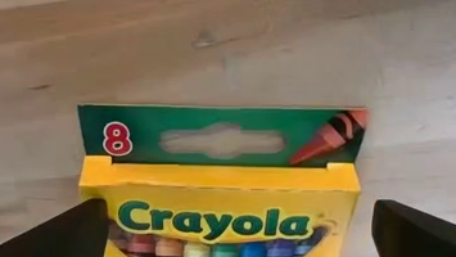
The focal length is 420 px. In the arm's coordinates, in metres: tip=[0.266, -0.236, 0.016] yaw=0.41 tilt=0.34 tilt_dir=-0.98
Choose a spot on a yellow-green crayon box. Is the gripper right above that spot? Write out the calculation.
Yellow-green crayon box: pixel (231, 217)
Where the gripper would land: (240, 216)
Error right in the image ~ -0.003 m
Error up in the image ~ 0.005 m
Image right, in the arm's axes = (cos(yaw), sin(yaw)) = (cos(0.41), sin(0.41)) = (0.917, 0.399)
Image up, in the arm's axes = (-sin(yaw), cos(yaw)) = (-0.399, 0.917)
Move = error right * image right + error up * image up = -0.003 * (0.917, 0.399) + 0.005 * (-0.399, 0.917) = (-0.005, 0.003) m
Goal = tip + move = (0.266, -0.236) + (-0.005, 0.003) = (0.261, -0.233) m
Distance to move = sqrt((-0.005)**2 + 0.003**2) = 0.006 m
Lined up (within 0.02 m)? 0.006 < 0.02, so yes
